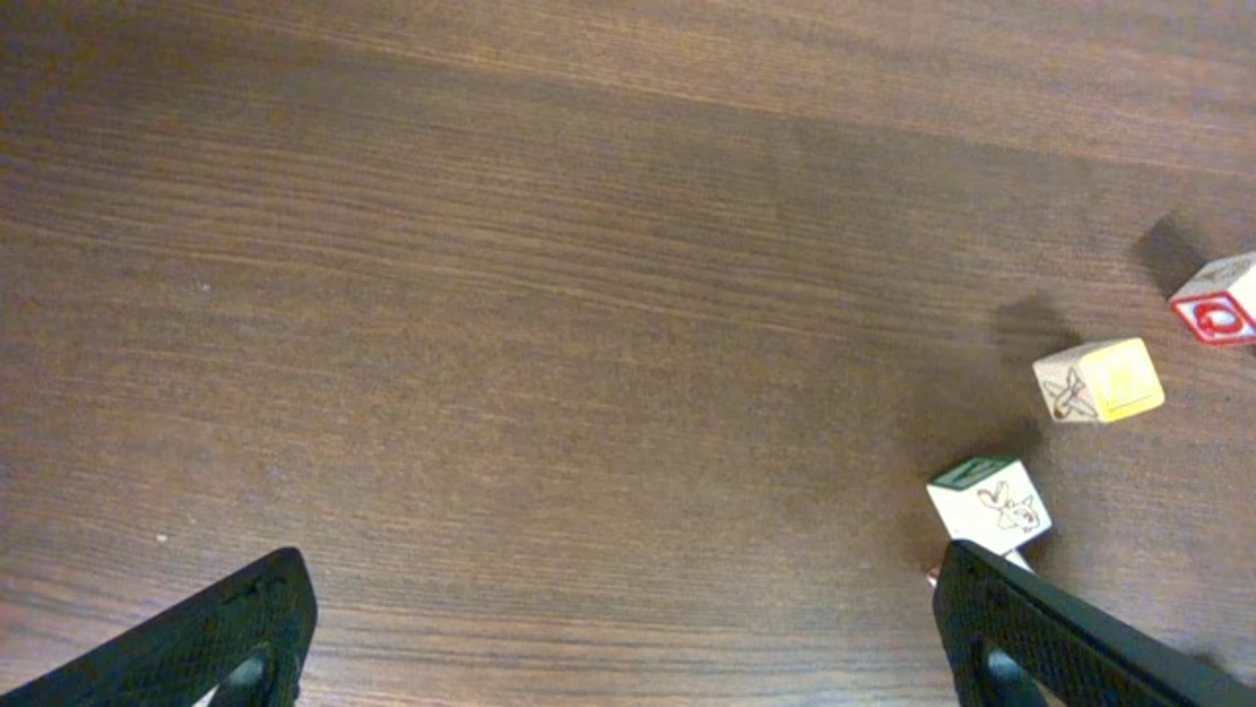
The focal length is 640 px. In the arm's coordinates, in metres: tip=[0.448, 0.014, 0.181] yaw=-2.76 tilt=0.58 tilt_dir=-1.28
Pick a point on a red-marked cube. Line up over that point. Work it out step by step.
Red-marked cube: at (1213, 301)
Going straight down, the gripper lands at: (603, 483)
Gap right in the picture ≈ 0.279 m
Gap up in the picture ≈ 0.083 m
Picture right, in the arm's axes = (cos(yaw), sin(yaw)) = (cos(-2.76), sin(-2.76)) = (-0.928, -0.372)
Picture up, in the arm's axes = (-sin(yaw), cos(yaw)) = (0.372, -0.928)
Move = gap right × picture right + gap up × picture up = 0.279 × (-0.928, -0.372) + 0.083 × (0.372, -0.928) = (-0.228, -0.181) m
Target = tip + move = (0.448, 0.014) + (-0.228, -0.181) = (0.220, -0.167) m
Length of the move = √((-0.228)² + (-0.181)²) = 0.291 m
Lined up already (within 0.02 m)? 0.291 ≥ 0.02, so no
